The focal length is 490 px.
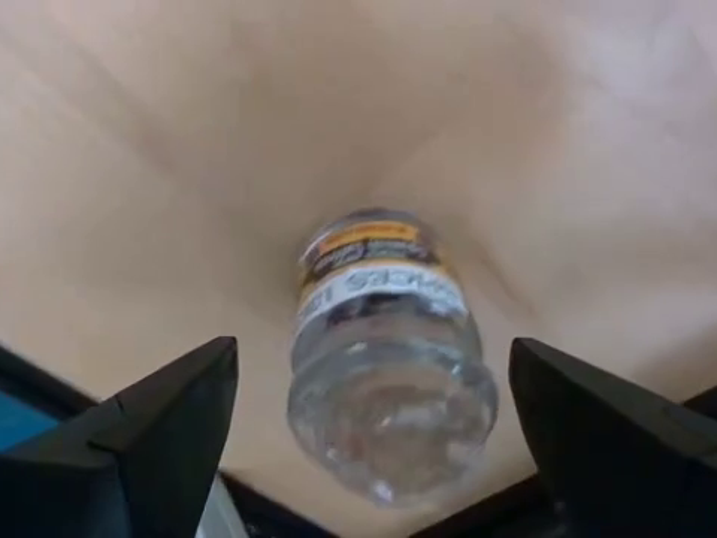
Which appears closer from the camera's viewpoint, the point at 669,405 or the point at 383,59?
the point at 669,405

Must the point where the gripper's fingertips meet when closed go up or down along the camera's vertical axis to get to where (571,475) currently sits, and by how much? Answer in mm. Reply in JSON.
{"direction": "down", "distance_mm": 17}

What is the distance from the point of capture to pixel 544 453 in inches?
3.71

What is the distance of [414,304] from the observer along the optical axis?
86 millimetres

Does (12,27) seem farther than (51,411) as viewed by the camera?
No

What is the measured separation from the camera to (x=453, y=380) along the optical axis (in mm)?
80

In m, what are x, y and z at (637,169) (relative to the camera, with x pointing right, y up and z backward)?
(0.066, 0.024, -0.119)

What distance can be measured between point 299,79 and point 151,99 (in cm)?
3.3

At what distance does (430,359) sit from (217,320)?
7.9cm

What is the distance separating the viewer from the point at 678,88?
0.109 meters

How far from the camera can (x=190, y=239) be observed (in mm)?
123

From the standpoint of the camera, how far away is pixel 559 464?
3.53 inches

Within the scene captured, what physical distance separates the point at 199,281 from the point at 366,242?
5.4 centimetres

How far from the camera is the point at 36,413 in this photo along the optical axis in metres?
0.153

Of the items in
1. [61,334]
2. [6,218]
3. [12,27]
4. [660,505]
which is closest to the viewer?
[660,505]

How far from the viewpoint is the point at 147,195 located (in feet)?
0.381

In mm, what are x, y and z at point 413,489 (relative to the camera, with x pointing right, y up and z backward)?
(10, -40, -88)

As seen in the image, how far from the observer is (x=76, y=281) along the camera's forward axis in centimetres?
12.9

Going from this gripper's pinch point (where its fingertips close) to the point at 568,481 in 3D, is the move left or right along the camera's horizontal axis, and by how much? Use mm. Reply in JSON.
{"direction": "right", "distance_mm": 34}

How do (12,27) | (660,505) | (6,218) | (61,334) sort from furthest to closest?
1. (61,334)
2. (6,218)
3. (12,27)
4. (660,505)

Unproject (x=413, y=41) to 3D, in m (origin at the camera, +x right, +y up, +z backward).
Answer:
(0.011, 0.047, -0.101)

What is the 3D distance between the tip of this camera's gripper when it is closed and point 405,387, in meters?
0.031

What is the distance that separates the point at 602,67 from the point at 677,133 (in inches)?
1.00

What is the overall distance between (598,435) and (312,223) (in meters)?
0.076

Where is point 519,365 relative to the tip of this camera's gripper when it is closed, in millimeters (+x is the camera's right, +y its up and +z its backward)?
(30, -2, 6)

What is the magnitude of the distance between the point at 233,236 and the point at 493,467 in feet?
0.423

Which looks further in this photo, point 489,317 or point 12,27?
point 489,317
